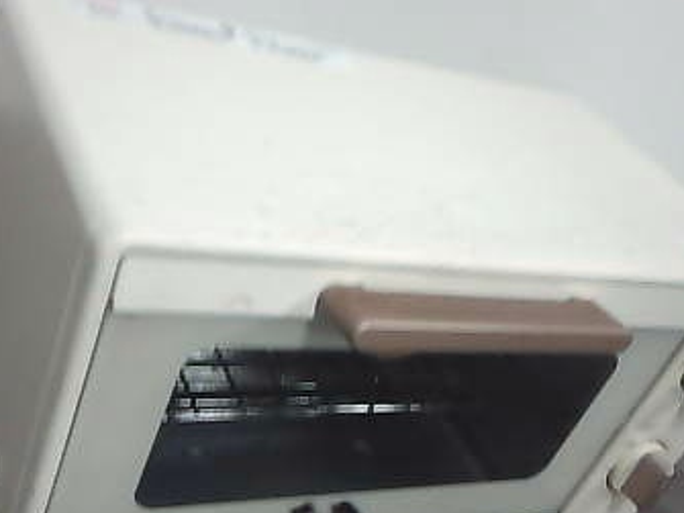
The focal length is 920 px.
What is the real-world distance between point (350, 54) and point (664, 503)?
0.373 m

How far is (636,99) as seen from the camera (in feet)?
3.480

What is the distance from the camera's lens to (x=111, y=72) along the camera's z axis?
1.221 ft

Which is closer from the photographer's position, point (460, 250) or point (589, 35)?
point (460, 250)

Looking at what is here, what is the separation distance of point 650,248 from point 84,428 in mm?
261

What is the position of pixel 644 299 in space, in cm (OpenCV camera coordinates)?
(13.3, 1.9, 41.2)

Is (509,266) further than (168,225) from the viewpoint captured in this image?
Yes

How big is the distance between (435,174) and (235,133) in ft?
0.304

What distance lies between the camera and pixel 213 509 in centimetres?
38.5

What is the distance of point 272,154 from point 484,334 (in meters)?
0.108

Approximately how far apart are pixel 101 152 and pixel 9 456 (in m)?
0.131

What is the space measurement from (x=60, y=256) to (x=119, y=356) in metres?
0.039

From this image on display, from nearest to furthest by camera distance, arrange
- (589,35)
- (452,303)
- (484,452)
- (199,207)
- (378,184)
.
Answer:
(199,207)
(452,303)
(378,184)
(484,452)
(589,35)

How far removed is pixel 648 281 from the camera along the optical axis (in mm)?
406

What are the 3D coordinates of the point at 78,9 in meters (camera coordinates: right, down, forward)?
(-0.117, -0.110, 0.419)

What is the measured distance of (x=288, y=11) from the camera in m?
0.795

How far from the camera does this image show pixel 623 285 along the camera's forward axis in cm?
39.9

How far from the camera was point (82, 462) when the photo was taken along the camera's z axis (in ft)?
1.094

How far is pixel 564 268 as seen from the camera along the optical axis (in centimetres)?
37.7

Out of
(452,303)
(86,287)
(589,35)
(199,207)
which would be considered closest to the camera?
(86,287)

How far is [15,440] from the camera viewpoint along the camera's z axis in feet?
1.156

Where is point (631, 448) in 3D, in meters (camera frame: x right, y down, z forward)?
(0.156, 0.103, 0.497)

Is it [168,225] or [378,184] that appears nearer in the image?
[168,225]
